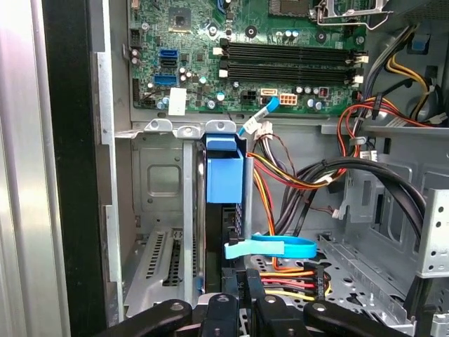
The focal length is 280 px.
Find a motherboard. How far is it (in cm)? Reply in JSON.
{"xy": [236, 54], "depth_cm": 27.8}
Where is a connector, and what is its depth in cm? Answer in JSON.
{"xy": [285, 98], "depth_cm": 29.1}
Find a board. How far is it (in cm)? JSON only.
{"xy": [167, 24], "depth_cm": 27.3}
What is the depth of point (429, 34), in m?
0.312
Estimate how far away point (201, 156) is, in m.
0.167
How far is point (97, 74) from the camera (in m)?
0.135
